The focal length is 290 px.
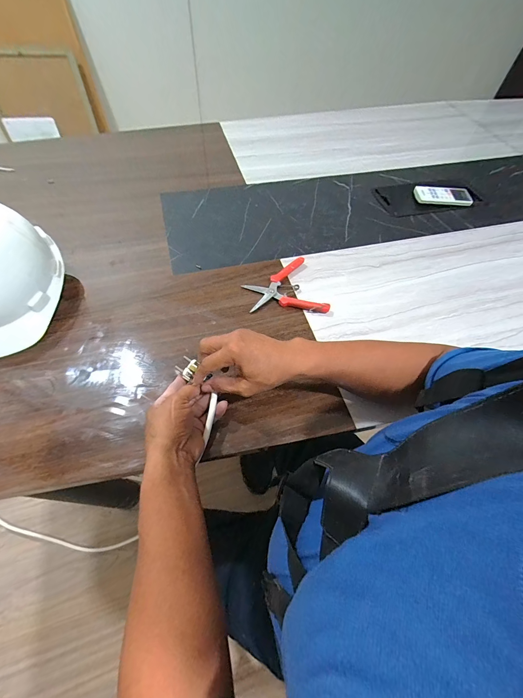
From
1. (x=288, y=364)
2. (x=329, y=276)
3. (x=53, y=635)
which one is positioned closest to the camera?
(x=288, y=364)

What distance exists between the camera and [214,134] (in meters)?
0.90

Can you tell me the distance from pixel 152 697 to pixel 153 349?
1.271ft

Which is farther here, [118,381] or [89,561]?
[89,561]

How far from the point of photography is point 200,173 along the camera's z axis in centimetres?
78.1

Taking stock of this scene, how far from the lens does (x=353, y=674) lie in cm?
15.3

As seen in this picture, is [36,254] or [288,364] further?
[36,254]

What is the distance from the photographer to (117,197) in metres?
0.71

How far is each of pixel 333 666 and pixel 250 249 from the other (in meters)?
0.61

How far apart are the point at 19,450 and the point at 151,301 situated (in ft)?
0.97

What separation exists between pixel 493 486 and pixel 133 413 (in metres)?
0.42

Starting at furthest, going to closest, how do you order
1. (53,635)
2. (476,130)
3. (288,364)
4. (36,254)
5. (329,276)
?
(476,130), (53,635), (329,276), (36,254), (288,364)

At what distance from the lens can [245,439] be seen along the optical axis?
41.7cm

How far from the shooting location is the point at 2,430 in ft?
1.33

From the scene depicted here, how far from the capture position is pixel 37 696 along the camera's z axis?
0.80 metres

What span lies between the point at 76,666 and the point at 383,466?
117.0 cm

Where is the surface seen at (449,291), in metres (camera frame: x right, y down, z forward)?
(0.390, -0.120, 0.591)

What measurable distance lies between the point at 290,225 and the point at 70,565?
1234mm

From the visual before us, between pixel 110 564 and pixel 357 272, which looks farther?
pixel 110 564

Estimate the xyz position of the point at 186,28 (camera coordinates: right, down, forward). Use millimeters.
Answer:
(-511, -2172, 1905)

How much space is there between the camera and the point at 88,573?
0.93m

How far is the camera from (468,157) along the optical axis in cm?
88.3

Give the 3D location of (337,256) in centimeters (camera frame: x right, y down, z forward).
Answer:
(16.9, -20.7, 63.2)
